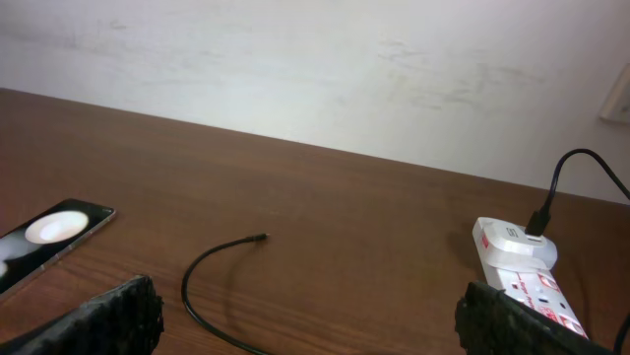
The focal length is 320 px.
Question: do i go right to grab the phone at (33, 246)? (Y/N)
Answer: N

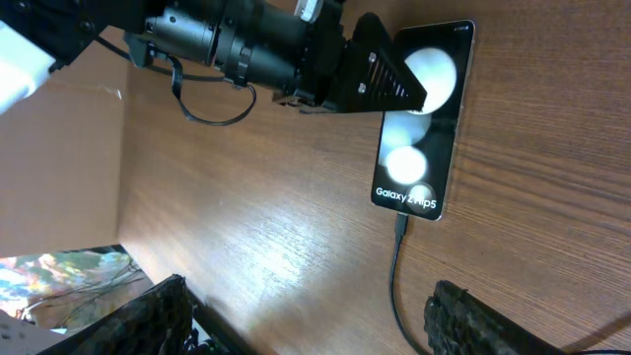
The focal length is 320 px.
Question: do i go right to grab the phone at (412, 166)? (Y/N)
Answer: Y

